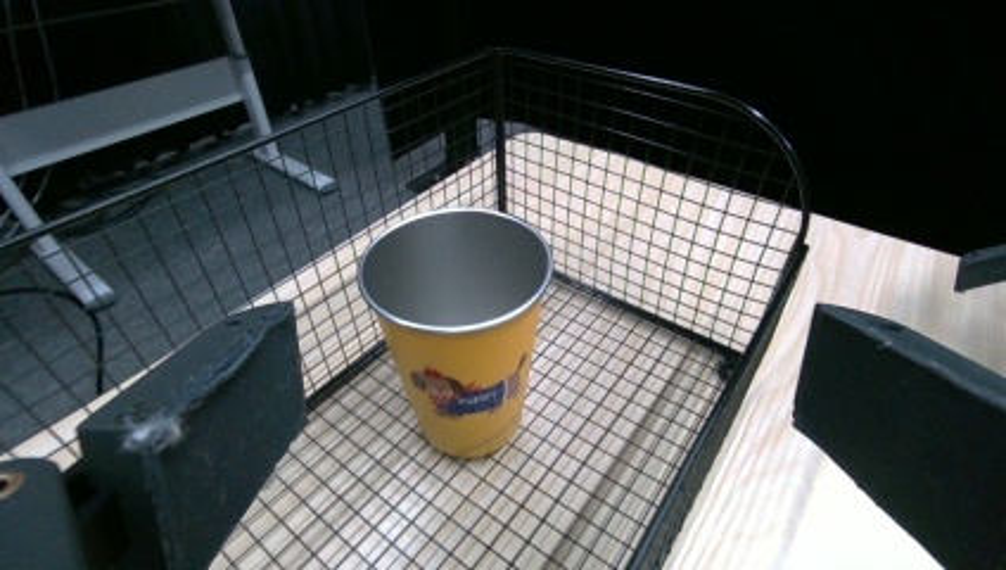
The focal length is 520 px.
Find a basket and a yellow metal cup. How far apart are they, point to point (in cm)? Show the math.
Basket: at (508, 511), depth ~ 26.5 cm
Yellow metal cup: at (456, 267), depth ~ 27.6 cm
Offset across the image ~ 12.9 cm
Depth offset = 27.6 - 26.5 = 1.1 cm
Straight-line distance = sqrt(offset across the image**2 + depth offset**2) = sqrt(12.9**2 + 1.1**2) = 12.9 cm
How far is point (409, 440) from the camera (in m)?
0.294
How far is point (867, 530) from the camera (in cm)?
25.6
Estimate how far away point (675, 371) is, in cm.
33.1
